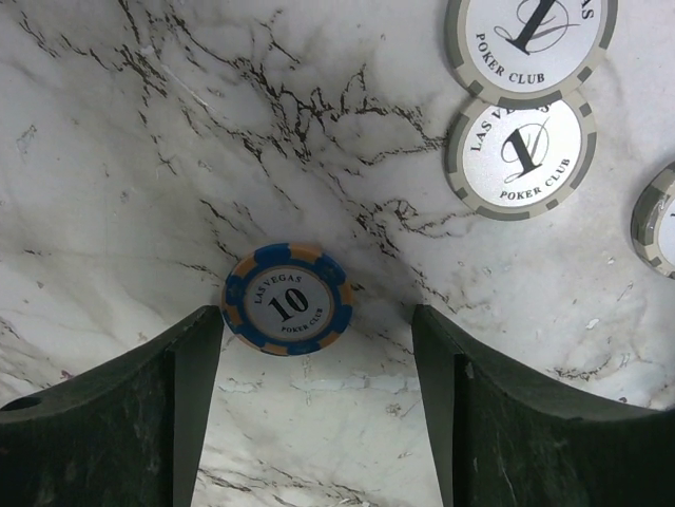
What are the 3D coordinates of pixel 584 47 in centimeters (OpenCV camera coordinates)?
(6.1, -5.1, 11.2)

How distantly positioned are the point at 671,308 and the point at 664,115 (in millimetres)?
65

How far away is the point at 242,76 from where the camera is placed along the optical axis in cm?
11.9

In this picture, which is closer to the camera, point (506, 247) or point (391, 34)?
point (391, 34)

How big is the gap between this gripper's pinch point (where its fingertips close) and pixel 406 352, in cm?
3.5

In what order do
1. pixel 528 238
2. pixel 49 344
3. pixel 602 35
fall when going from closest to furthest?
pixel 602 35 → pixel 528 238 → pixel 49 344

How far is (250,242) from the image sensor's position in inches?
5.52

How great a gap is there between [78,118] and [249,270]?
0.206 ft

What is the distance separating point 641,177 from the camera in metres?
0.13

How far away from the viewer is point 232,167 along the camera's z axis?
0.13 metres

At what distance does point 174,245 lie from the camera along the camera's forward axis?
0.14 m

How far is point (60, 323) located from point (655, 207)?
0.19 meters

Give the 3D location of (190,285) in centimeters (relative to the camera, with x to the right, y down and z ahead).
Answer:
(-4.8, 1.0, 14.8)

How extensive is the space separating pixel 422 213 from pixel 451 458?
0.07 meters

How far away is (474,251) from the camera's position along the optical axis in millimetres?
141

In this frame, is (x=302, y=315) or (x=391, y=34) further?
(x=302, y=315)

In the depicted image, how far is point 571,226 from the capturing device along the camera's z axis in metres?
0.14

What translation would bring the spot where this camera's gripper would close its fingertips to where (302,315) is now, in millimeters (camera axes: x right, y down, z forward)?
(-5, 0, -3)

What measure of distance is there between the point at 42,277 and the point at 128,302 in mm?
28

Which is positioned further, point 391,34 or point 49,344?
point 49,344

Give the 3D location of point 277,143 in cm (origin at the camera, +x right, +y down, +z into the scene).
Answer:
(-1.6, -3.0, 12.6)

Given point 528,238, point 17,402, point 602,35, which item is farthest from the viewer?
point 528,238

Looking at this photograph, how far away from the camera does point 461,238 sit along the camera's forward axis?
13.9 cm

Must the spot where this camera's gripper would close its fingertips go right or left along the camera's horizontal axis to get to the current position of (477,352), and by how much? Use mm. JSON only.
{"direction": "right", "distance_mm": 37}

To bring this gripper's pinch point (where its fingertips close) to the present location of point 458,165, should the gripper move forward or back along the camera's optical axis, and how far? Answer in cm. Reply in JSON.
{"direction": "back", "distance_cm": 2.2}

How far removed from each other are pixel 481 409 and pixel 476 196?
6.9 centimetres

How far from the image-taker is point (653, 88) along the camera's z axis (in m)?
0.12
